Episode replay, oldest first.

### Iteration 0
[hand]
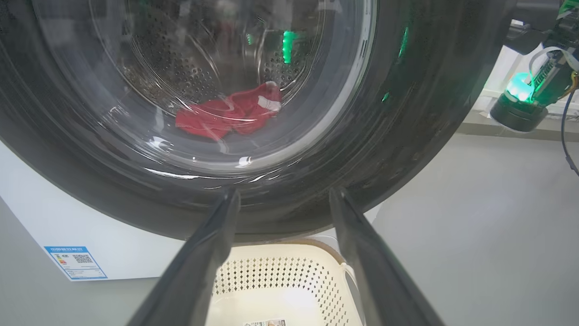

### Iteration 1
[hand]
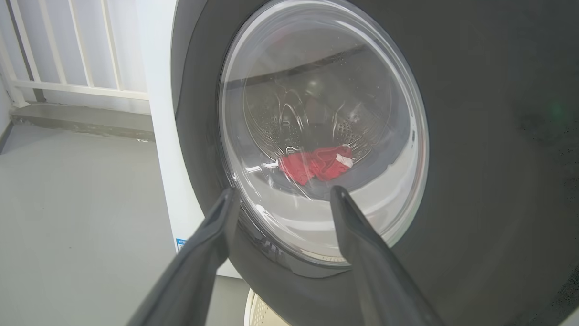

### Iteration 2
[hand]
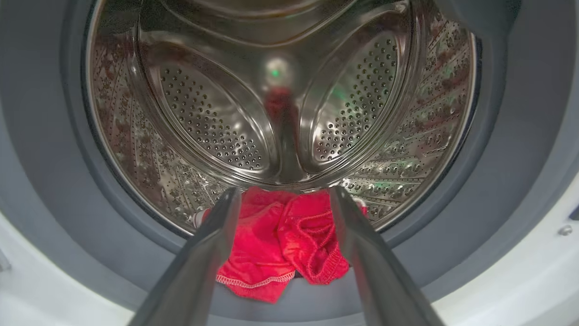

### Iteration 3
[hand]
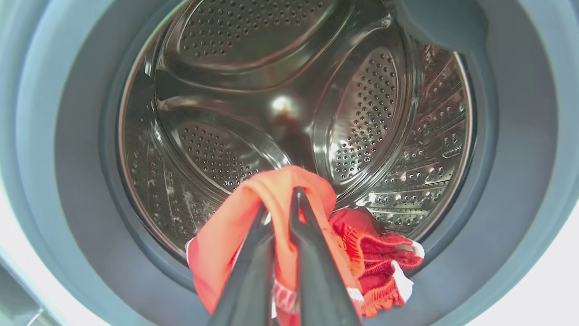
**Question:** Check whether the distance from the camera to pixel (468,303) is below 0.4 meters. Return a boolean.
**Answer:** true

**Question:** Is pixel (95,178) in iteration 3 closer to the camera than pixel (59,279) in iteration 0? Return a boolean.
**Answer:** true

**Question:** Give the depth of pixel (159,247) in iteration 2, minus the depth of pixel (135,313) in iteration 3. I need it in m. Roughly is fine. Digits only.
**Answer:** 0.04

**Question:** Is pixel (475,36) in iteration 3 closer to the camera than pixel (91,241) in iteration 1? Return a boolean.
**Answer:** true

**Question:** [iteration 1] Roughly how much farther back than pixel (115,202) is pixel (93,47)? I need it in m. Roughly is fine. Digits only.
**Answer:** 0.33

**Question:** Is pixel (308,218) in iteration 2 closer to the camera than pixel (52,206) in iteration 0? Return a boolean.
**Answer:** true

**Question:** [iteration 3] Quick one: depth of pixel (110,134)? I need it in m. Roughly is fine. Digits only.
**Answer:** 0.18

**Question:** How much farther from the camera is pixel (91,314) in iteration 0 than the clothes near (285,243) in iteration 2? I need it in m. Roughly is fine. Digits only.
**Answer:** 0.15

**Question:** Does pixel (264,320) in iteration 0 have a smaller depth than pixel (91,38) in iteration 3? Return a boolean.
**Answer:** false

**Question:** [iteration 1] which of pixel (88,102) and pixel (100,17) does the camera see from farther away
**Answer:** pixel (88,102)

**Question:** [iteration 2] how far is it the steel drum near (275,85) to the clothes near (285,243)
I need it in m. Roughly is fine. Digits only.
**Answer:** 0.31

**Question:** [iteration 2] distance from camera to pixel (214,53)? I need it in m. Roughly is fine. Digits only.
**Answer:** 0.42

